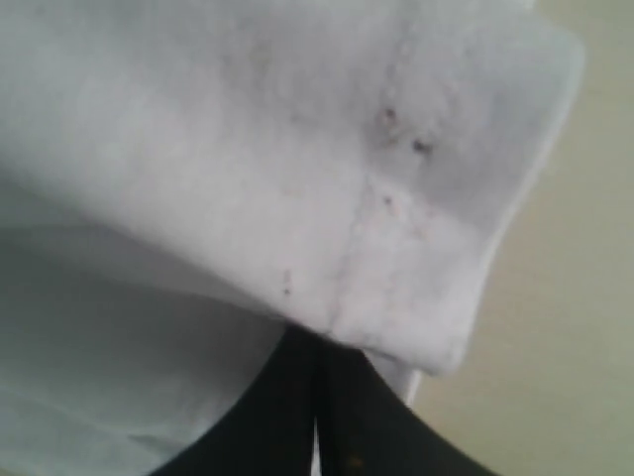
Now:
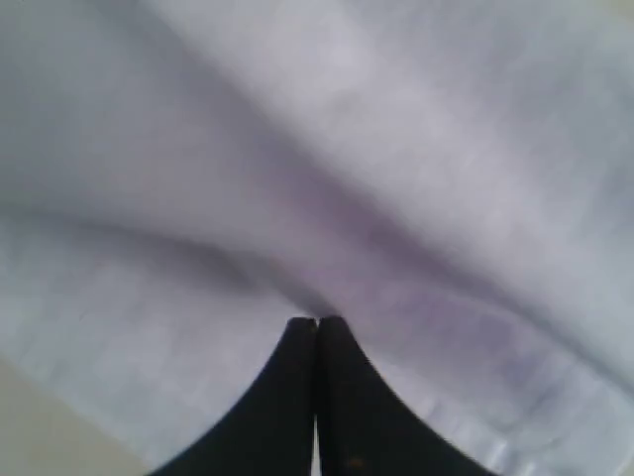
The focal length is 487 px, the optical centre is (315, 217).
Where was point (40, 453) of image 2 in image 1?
out of view
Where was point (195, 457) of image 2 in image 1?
on the gripper
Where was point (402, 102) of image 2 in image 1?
out of view
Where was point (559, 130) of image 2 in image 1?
out of view
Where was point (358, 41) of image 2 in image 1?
out of view
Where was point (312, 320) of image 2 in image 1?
on the gripper
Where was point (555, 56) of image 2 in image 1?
out of view
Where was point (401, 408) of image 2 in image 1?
on the gripper
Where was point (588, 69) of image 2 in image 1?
out of view
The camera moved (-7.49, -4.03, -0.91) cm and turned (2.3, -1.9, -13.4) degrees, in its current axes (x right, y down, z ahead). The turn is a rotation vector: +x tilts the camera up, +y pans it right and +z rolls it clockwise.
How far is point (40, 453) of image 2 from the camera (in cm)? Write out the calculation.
Match in image 1: out of view, so can't triangulate
Estimated depth ~ 17.6 cm
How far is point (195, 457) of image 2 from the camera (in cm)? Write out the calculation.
Match in image 1: it moves with the camera, so can't triangulate
Estimated depth ~ 6.3 cm
